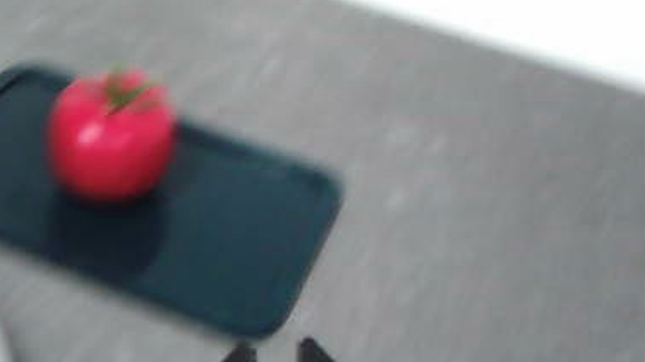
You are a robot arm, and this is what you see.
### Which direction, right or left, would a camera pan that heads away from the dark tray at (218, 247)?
Right

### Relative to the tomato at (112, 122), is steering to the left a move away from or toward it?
Toward

